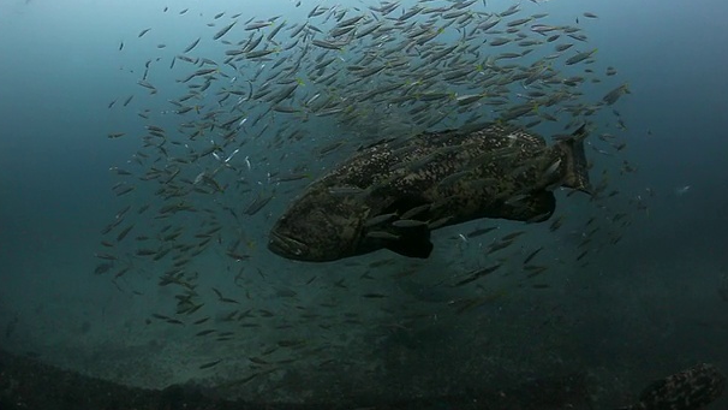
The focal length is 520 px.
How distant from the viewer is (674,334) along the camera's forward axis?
10103 mm

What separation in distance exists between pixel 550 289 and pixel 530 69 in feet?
20.4

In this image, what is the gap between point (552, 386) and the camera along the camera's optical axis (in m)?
7.04

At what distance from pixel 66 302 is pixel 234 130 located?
45.9 ft

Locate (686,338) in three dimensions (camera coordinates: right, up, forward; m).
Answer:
(6.13, -2.53, 9.93)

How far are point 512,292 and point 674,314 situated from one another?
11.0ft

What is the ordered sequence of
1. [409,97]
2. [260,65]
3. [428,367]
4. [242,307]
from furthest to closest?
[242,307] → [260,65] → [428,367] → [409,97]

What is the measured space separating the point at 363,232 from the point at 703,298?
428 inches

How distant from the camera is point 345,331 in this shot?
1043 centimetres

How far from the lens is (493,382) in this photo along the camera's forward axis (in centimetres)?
798

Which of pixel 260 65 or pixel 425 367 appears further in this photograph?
pixel 260 65

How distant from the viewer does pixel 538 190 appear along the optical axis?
424 cm

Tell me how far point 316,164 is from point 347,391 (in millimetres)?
6307

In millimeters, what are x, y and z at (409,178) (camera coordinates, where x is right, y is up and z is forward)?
(356, 210, 4146)

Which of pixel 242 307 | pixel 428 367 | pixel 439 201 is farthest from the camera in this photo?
pixel 242 307

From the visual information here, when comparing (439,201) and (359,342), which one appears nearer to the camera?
(439,201)

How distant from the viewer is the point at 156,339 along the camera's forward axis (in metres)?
13.3

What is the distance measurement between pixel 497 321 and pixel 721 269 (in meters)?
7.09

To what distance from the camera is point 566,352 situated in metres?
9.11

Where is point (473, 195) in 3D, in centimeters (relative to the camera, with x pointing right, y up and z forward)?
(87, 8, 416)

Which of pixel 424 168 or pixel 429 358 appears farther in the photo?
pixel 429 358

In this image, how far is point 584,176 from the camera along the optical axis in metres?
4.34

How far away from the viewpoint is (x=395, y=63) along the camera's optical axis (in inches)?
341
